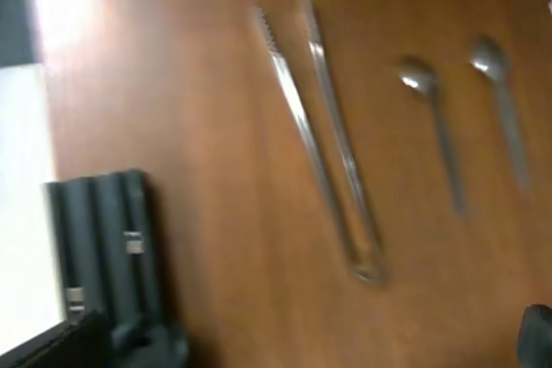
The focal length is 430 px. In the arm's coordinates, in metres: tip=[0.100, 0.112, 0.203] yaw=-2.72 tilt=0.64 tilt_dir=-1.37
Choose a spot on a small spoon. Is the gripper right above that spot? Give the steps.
Small spoon: pixel (418, 77)
Where the gripper would land: (266, 274)
Error right in the image: about 0.118 m
Error up in the image: about 0.158 m
Image right, in the arm's axes = (cos(yaw), sin(yaw)) = (cos(-2.72), sin(-2.72)) = (-0.912, -0.409)
Image up, in the arm's axes = (-sin(yaw), cos(yaw)) = (0.409, -0.912)
Move = error right * image right + error up * image up = 0.118 * (-0.912, -0.409) + 0.158 * (0.409, -0.912) = (-0.043, -0.192) m
Target = tip + move = (0.100, 0.112) + (-0.043, -0.192) = (0.057, -0.080) m
Length of the move = sqrt((-0.043)^2 + (-0.192)^2) = 0.197 m
Lined up (within 0.02 m)? 0.197 >= 0.02, so no
